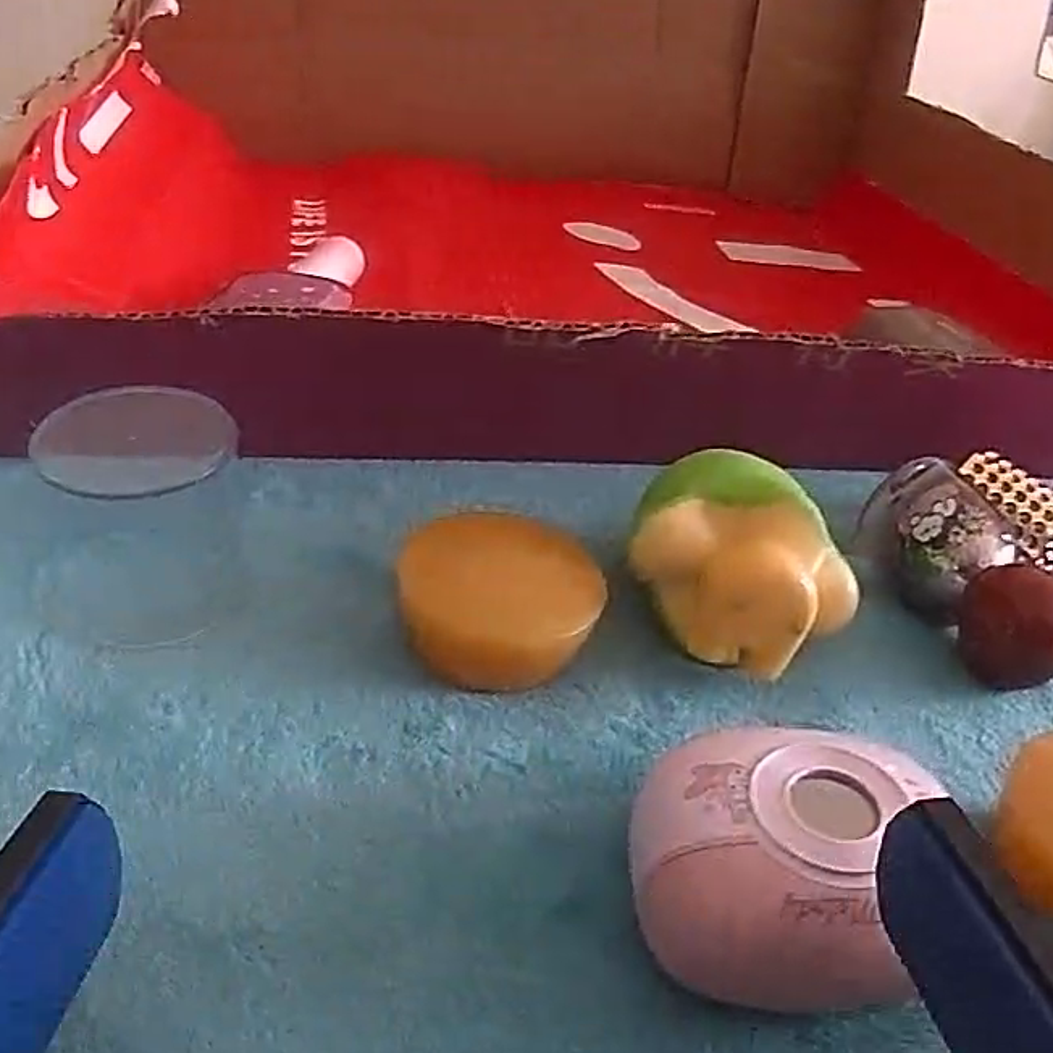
> If an object at the centre and the green-and-yellow toy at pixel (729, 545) were listed from left to right, would the green-and-yellow toy be listed after or before the centre object?
after
> Is the green-and-yellow toy lost if only the left half of the frame is kept?
yes
